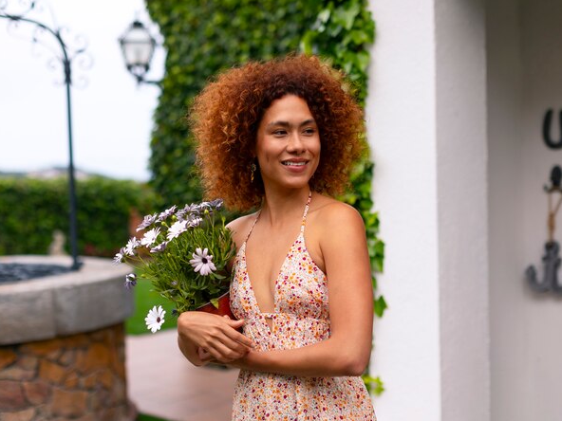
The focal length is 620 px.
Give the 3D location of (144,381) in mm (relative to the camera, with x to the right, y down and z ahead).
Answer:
(-1263, 1589, 5732)

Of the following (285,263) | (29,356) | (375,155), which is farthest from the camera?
(29,356)

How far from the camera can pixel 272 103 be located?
1662 millimetres

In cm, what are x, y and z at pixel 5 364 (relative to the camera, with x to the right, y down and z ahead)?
(-165, 93, 371)

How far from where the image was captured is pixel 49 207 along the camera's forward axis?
12571 millimetres

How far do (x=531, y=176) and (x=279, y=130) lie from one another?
6.75 feet

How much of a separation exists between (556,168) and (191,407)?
330 cm

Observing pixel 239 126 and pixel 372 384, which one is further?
pixel 372 384

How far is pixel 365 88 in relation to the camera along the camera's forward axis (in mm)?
3013

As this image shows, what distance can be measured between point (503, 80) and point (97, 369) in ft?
10.2

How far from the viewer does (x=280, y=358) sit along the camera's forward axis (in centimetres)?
154

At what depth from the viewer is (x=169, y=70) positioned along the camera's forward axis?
5.66 m

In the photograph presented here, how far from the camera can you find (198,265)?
1.56 metres

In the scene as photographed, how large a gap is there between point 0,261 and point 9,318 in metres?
1.86

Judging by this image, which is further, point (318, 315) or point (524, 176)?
point (524, 176)

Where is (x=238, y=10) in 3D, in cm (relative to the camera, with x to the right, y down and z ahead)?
(-34, -162, 501)

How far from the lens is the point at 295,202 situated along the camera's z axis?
5.69ft

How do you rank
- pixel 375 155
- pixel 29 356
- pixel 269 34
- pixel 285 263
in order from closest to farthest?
pixel 285 263 → pixel 375 155 → pixel 29 356 → pixel 269 34

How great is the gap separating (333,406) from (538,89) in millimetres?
2265

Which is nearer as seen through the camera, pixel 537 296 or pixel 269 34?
pixel 537 296

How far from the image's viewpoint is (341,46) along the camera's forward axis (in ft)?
10.1

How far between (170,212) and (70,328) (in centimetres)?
245

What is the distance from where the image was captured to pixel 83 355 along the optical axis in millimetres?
4063
